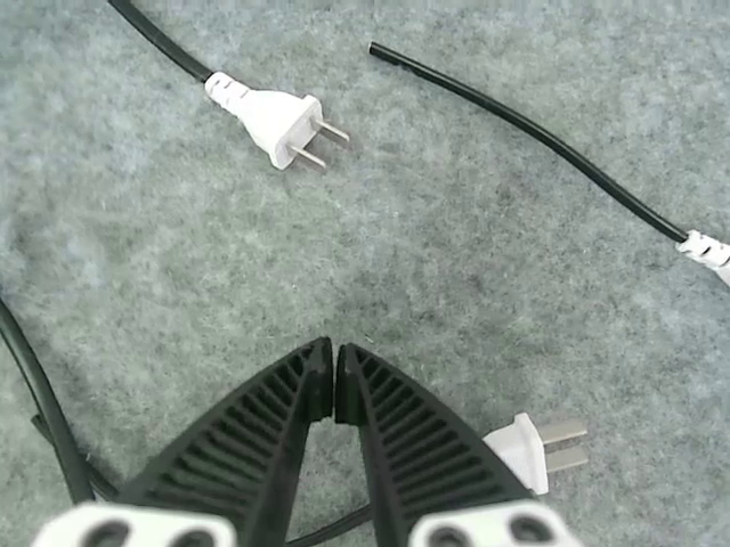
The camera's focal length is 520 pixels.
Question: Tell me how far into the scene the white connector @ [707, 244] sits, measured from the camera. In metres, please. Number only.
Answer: 0.177

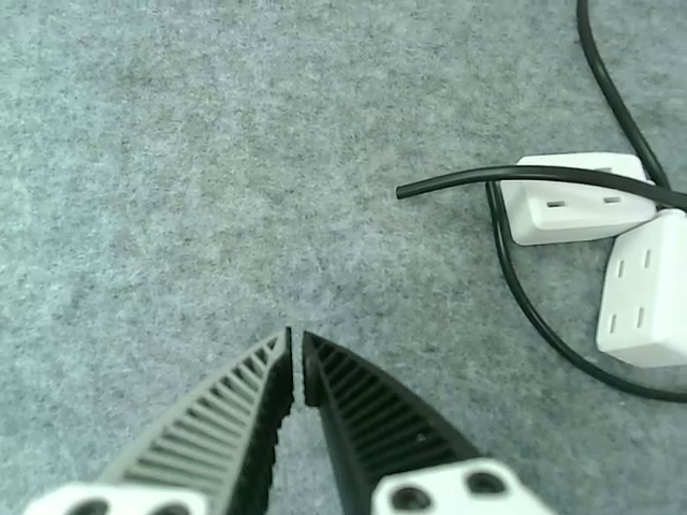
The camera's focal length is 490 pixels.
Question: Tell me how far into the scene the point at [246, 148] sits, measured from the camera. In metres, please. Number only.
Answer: 0.192

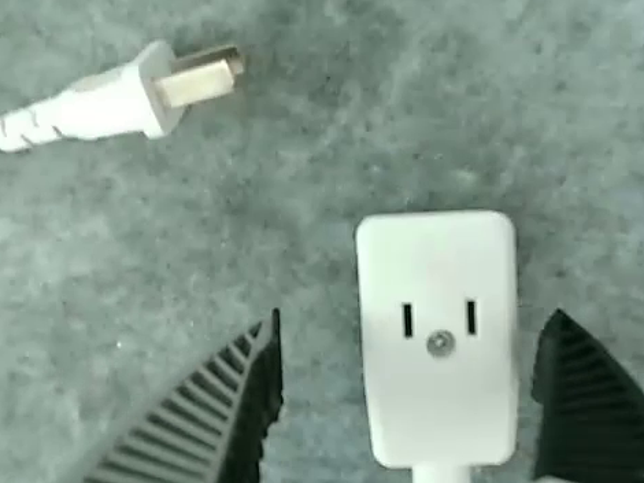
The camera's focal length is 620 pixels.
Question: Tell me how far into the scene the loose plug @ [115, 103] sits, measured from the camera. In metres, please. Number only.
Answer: 0.123

